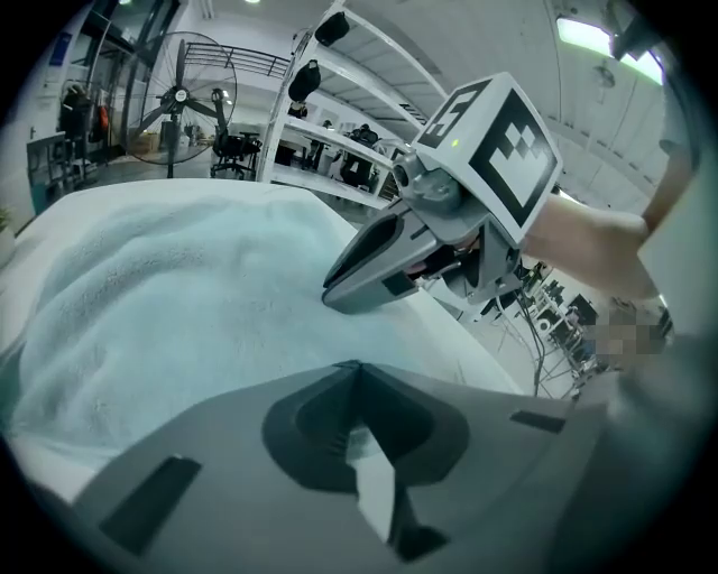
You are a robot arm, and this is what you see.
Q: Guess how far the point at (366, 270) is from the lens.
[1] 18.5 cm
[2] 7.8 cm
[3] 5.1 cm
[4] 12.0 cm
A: 4
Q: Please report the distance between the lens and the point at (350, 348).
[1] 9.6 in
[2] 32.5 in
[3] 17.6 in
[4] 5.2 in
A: 4
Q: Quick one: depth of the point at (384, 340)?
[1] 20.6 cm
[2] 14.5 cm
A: 2
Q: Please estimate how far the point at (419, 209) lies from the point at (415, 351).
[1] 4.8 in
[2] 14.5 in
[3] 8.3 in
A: 1
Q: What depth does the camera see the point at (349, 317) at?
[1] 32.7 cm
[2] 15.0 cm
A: 2
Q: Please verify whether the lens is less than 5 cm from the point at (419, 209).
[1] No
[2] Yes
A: 1
